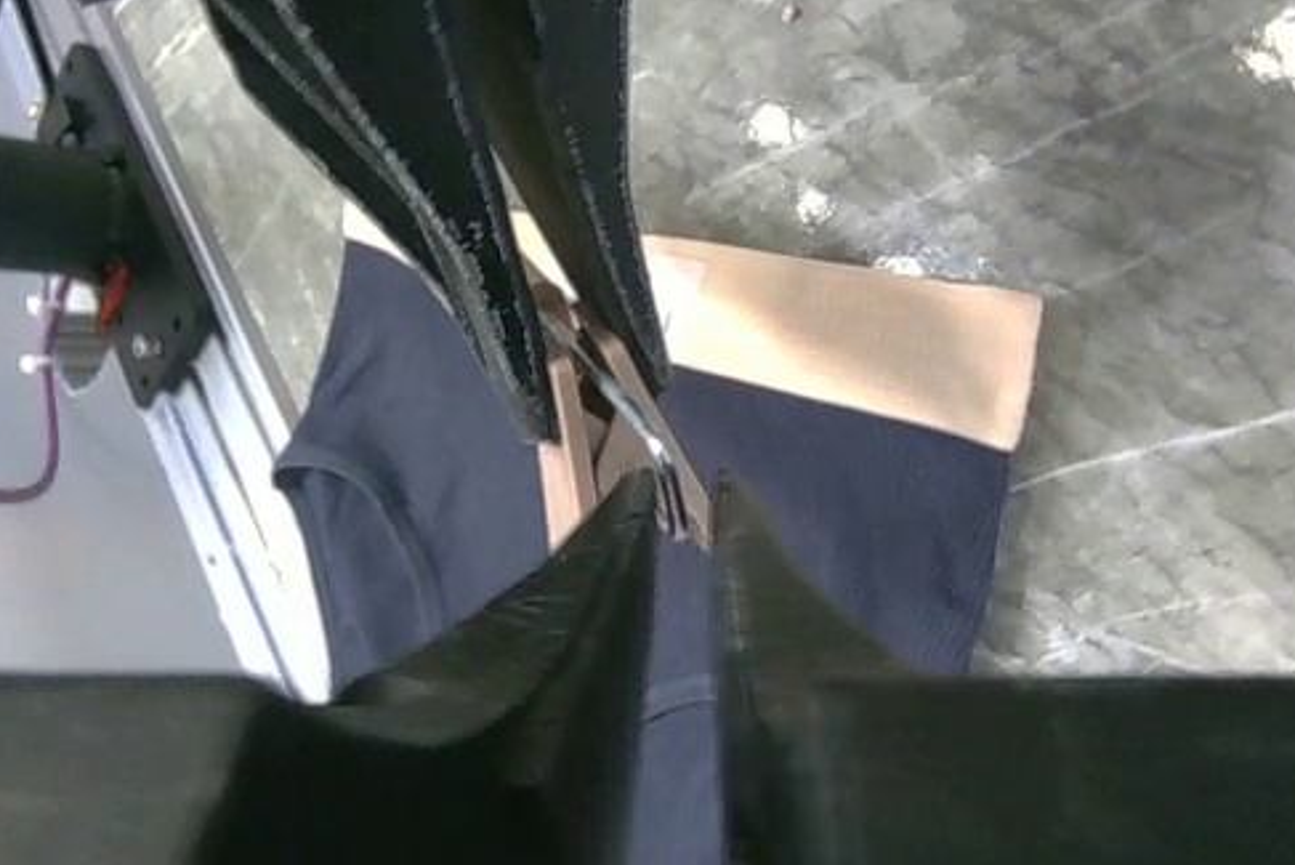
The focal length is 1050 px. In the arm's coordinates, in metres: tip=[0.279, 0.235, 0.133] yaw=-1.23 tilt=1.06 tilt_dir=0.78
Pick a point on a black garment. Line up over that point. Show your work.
Black garment: at (405, 469)
Where the gripper would land: (1008, 466)
Offset right in the image ≈ -0.221 m
Offset up in the image ≈ -0.009 m
Image right, in the arm's axes = (cos(yaw), sin(yaw)) = (cos(-1.23), sin(-1.23)) = (0.334, -0.942)
Image up, in the arm's axes = (-sin(yaw), cos(yaw)) = (0.942, 0.334)
Move = offset right × image right + offset up × image up = -0.221 × (0.334, -0.942) + (-0.009) × (0.942, 0.334) = (-0.082, 0.205) m
Goal = tip + move = (0.279, 0.235) + (-0.082, 0.205) = (0.197, 0.440) m
Length of the move = √((-0.082)² + 0.205²) = 0.221 m
Lined up before the move (within 0.02 m)? 0.221 ≥ 0.02, so no
